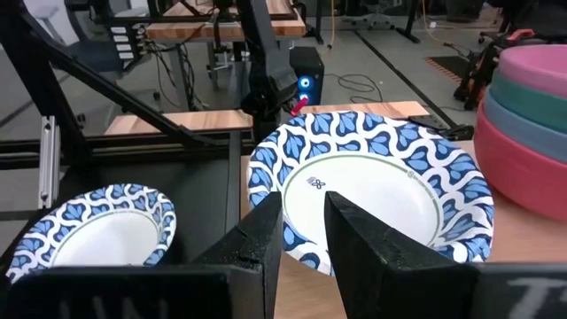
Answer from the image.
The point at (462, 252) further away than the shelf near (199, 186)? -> no
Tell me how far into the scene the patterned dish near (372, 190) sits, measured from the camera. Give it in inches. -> Its depth is about 10.5 in.
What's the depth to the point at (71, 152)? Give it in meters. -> I'd estimate 0.529 m.
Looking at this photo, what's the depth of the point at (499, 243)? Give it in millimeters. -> It's 226 mm away.
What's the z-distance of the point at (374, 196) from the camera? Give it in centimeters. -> Roughly 26.1 cm.
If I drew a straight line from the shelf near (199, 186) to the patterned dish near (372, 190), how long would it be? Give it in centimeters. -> Roughly 32.6 cm in a straight line.
